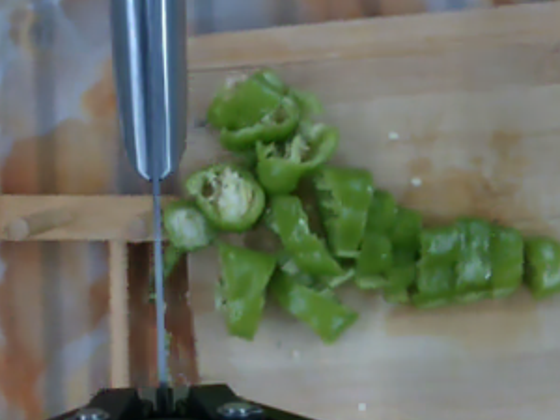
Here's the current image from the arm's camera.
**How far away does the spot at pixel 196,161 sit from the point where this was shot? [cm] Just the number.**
39.5

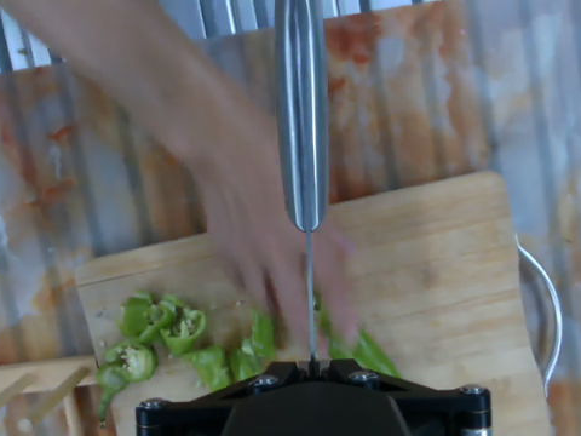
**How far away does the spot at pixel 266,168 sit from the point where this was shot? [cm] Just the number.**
35.0

